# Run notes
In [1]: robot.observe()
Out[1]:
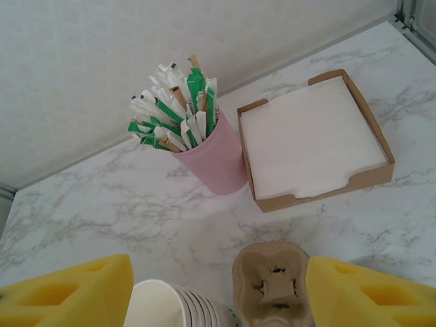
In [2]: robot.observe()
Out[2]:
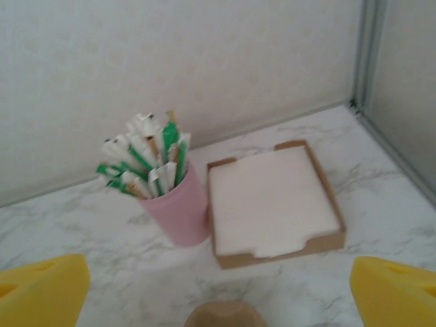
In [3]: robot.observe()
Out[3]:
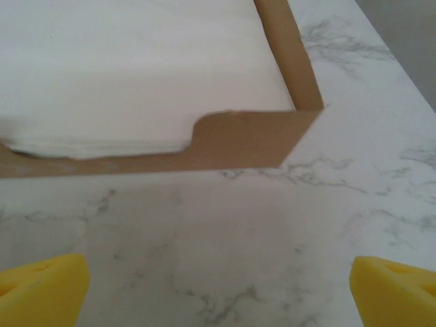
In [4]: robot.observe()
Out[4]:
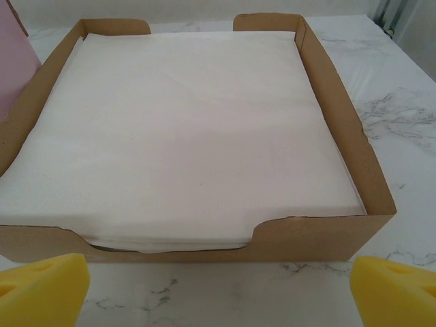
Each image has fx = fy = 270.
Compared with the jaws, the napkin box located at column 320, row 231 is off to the right.
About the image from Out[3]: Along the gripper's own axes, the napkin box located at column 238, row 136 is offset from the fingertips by 0.01 m to the right, 0.03 m up and 0.06 m forward.
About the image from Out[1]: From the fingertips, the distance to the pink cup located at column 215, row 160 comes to 0.34 m.
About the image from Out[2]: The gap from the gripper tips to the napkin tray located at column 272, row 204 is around 0.39 m.
